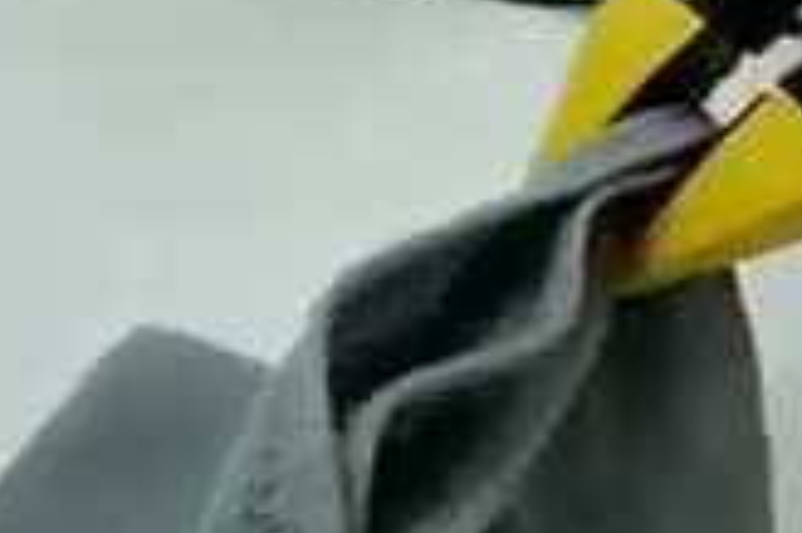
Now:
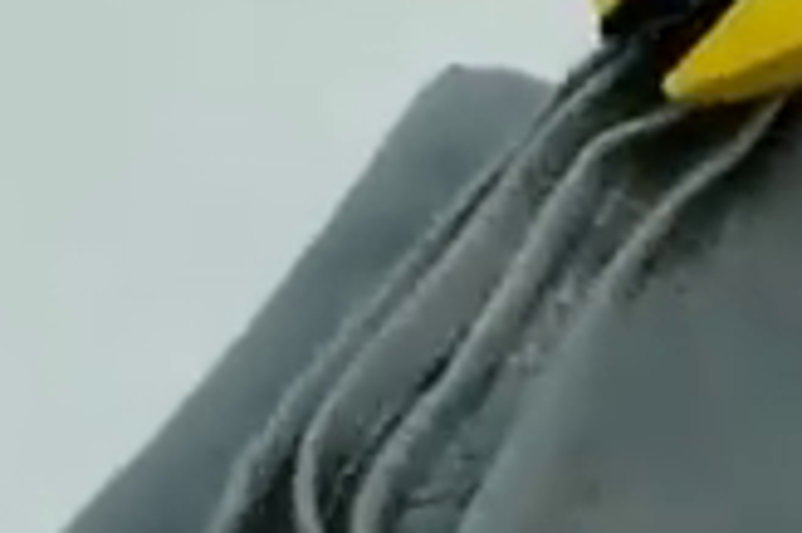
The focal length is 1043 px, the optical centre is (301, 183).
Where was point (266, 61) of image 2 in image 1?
[23, 304]
